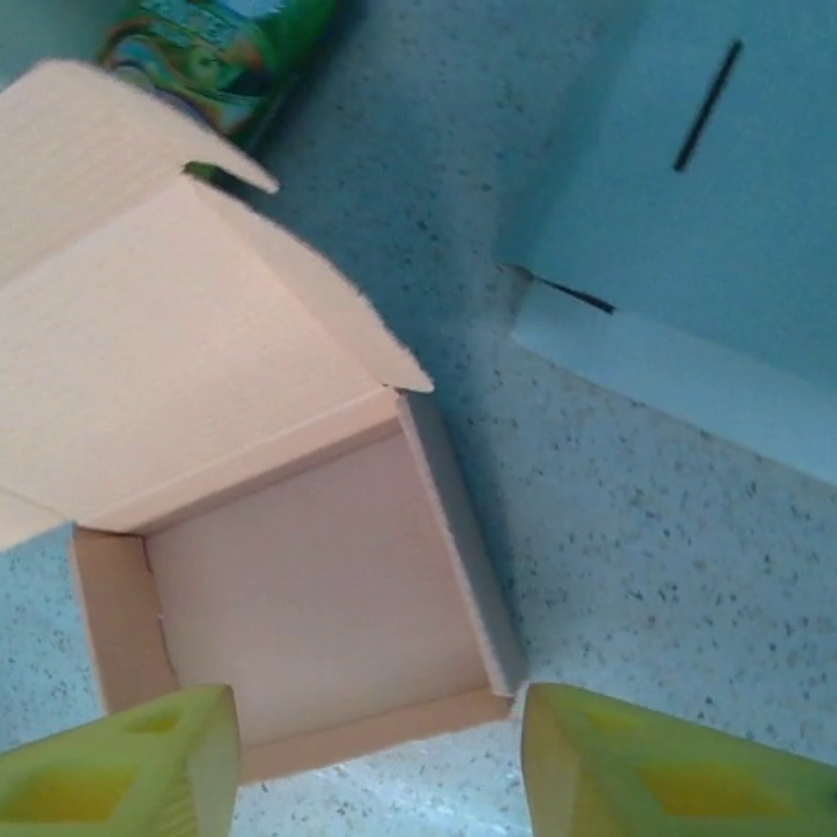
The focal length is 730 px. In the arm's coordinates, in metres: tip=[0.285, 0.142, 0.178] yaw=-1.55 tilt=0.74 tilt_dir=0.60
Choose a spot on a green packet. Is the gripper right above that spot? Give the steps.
Green packet: pixel (223, 58)
Spot straight below the gripper: (605, 615)
Gap right in the picture ~ -0.130 m
Gap up in the picture ~ 0.223 m
Picture right, in the arm's axes = (cos(yaw), sin(yaw)) = (cos(-1.55), sin(-1.55)) = (0.021, -1.000)
Picture up, in the arm's axes = (-sin(yaw), cos(yaw)) = (1.000, 0.021)
Move = gap right * picture right + gap up * picture up = -0.130 * (0.021, -1.000) + 0.223 * (1.000, 0.021) = (0.220, 0.135) m
New position = tip + move = (0.285, 0.142) + (0.220, 0.135) = (0.505, 0.277) m
Length of the move = sqrt(0.220**2 + 0.135**2) = 0.258 m
Lined up (within 0.02 m)? 0.258 >= 0.02, so no
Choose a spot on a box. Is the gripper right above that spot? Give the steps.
Box: pixel (41, 333)
Spot straight below the gripper: (605, 615)
Gap right in the picture ~ -0.118 m
Gap up in the picture ~ 0.080 m
Picture right, in the arm's axes = (cos(yaw), sin(yaw)) = (cos(-1.55), sin(-1.55)) = (0.021, -1.000)
Picture up, in the arm's axes = (-sin(yaw), cos(yaw)) = (1.000, 0.021)
Move = gap right * picture right + gap up * picture up = -0.118 * (0.021, -1.000) + 0.080 * (1.000, 0.021) = (0.078, 0.120) m
New position = tip + move = (0.285, 0.142) + (0.078, 0.120) = (0.363, 0.262) m
Length of the move = sqrt(0.078**2 + 0.120**2) = 0.143 m
Lined up (within 0.02 m)? 0.143 >= 0.02, so no
